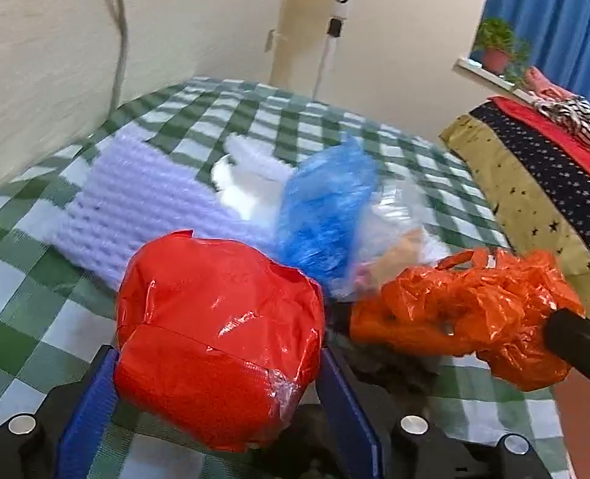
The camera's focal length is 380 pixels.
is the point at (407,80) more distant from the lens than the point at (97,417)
Yes

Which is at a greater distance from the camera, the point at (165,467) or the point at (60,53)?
The point at (60,53)

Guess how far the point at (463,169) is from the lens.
55.5 cm

